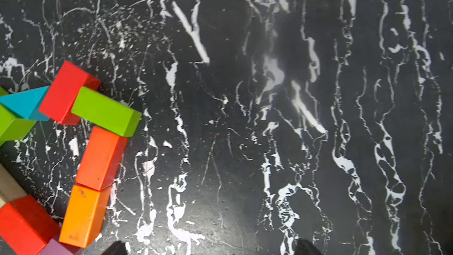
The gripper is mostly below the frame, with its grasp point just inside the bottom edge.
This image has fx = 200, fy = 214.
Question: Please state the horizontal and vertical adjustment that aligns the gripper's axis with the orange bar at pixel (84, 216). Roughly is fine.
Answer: 14 centimeters to the left, 8 centimeters down

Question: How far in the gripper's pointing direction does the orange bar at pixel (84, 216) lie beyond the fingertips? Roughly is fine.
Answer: 9 centimeters

